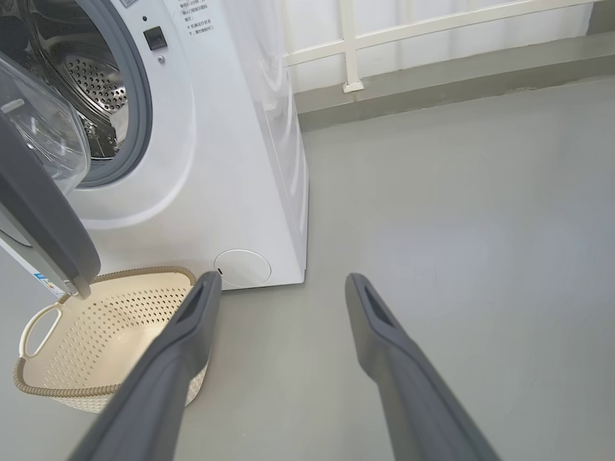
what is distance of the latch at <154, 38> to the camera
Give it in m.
0.331 metres
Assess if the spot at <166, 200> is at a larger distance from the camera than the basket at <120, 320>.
No
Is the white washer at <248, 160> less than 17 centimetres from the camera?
No
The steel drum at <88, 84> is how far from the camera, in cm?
60.6 centimetres
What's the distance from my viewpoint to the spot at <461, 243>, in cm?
57.6 centimetres
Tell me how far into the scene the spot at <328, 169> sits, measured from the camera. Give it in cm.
86.4 centimetres
